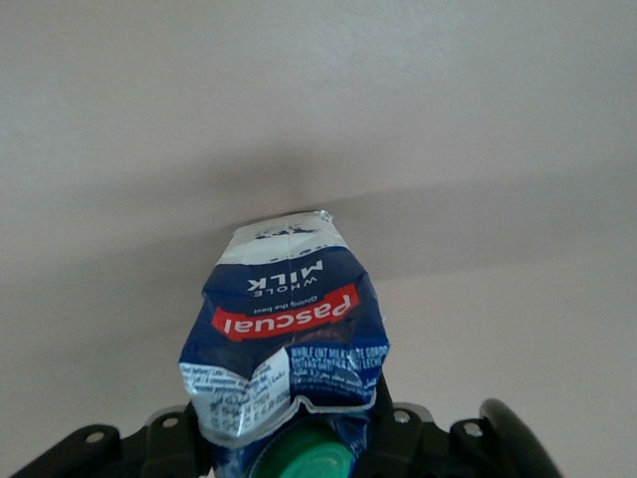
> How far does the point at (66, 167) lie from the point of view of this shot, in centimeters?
roughly 27.2 centimeters
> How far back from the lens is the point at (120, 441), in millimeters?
roughly 110 millimeters
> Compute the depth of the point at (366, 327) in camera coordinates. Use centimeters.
roughly 12.0 centimeters
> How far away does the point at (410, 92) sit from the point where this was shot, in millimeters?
roughly 272 millimeters
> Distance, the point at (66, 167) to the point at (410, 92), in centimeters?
roughly 25.1 centimeters
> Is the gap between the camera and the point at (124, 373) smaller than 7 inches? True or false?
false
